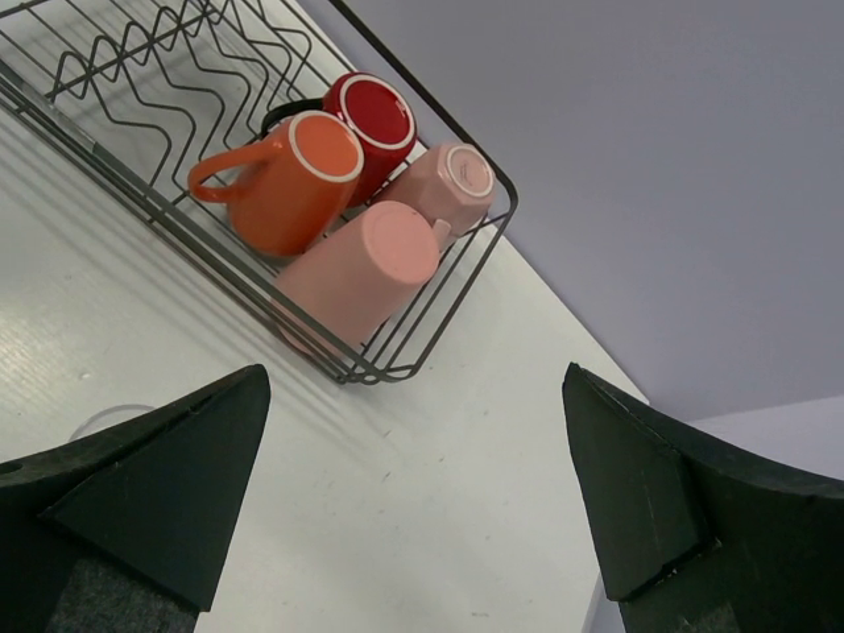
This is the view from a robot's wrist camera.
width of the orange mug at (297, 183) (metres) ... 0.08
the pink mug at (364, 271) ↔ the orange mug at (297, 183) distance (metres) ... 0.08
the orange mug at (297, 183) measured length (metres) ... 0.12
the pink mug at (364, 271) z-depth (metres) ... 0.33
